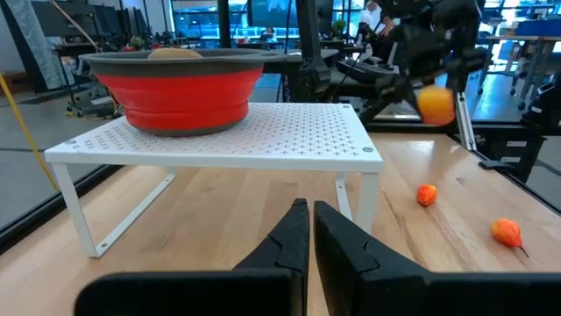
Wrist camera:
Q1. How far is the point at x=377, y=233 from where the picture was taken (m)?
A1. 0.365 m.

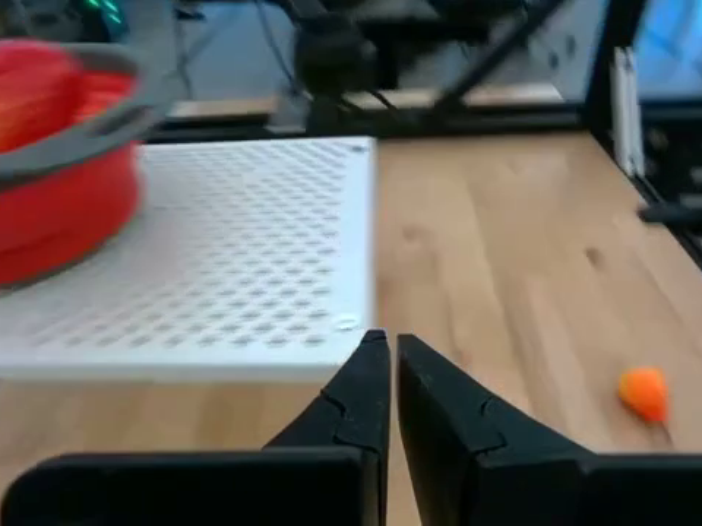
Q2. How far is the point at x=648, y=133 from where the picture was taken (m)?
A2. 0.653 m.

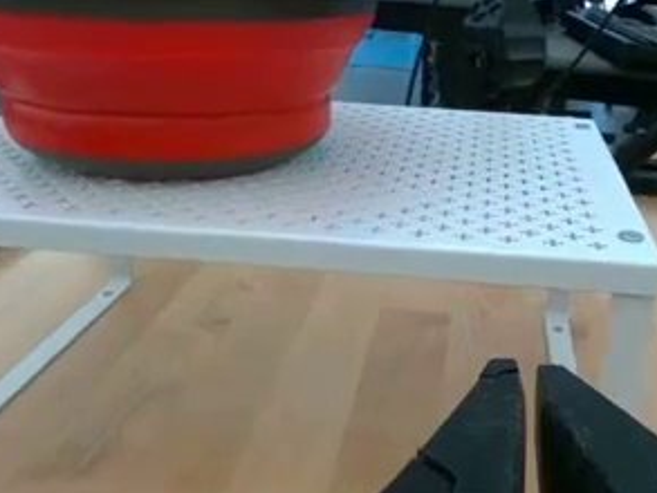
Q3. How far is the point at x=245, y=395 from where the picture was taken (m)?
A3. 0.413 m.

